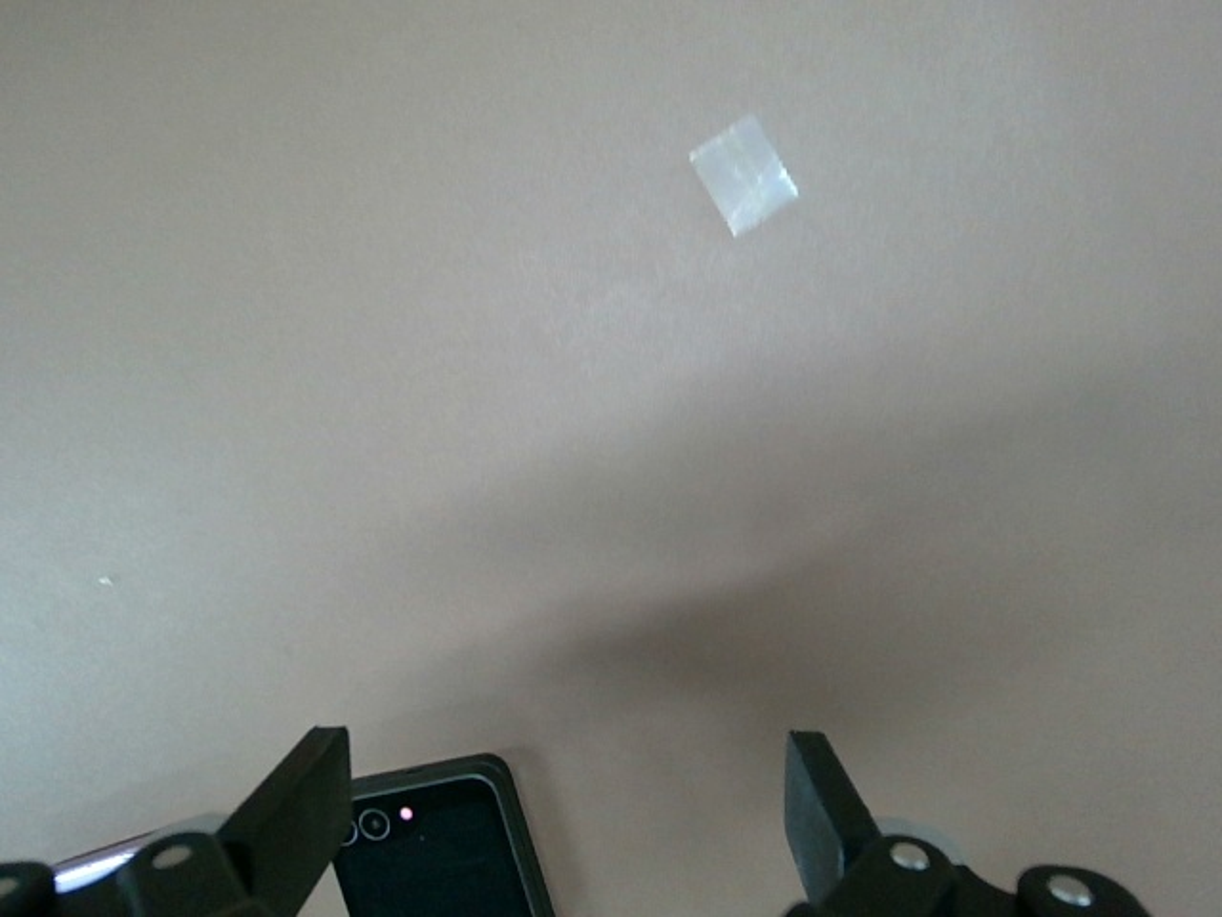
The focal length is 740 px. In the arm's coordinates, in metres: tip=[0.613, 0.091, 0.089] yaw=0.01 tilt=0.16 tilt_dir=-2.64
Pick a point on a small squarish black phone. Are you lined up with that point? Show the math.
Small squarish black phone: at (428, 853)
Going straight down, the gripper lands at: (626, 598)
Error right in the image ≈ -0.072 m
Error up in the image ≈ -0.093 m
Image right, in the arm's axes = (cos(yaw), sin(yaw)) = (cos(0.01), sin(0.01)) = (1.000, 0.010)
Image up, in the arm's axes = (-sin(yaw), cos(yaw)) = (-0.010, 1.000)
Move = error right × image right + error up × image up = -0.072 × (1.000, 0.010) + (-0.093) × (-0.010, 1.000) = (-0.071, -0.094) m
Target = tip + move = (0.613, 0.091) + (-0.071, -0.094) = (0.542, -0.003) m
Distance to move = √((-0.071)² + (-0.094)²) = 0.118 m
Lined up (within 0.02 m)? 0.118 ≥ 0.02, so no
